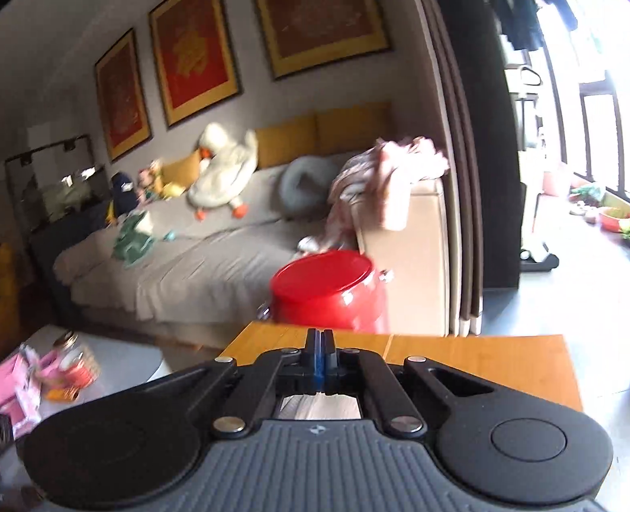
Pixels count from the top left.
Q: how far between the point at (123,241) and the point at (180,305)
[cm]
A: 97.7 cm
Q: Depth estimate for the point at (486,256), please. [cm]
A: 118.7 cm
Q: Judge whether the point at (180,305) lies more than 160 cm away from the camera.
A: no
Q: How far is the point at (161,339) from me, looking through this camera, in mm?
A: 1516 mm
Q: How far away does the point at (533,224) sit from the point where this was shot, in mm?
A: 1366 mm
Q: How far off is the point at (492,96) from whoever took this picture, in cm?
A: 92.3 cm
